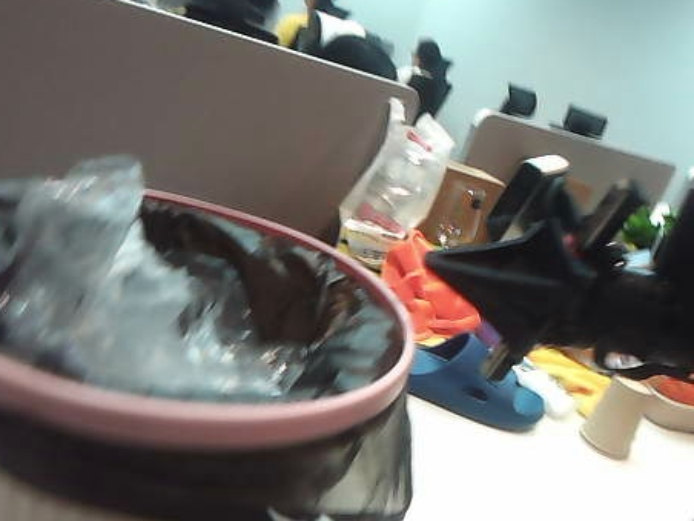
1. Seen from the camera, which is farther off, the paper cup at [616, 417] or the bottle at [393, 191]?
It would be the bottle.
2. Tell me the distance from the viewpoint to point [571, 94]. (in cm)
It's about 520.1 cm away.
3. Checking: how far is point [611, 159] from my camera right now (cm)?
It's about 182.6 cm away.
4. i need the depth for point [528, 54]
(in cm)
About 543.9 cm from the camera.
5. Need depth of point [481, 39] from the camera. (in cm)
Somewhere near 573.0 cm.
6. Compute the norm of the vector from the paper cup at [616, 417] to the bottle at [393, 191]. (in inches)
Looks like 19.4 in.
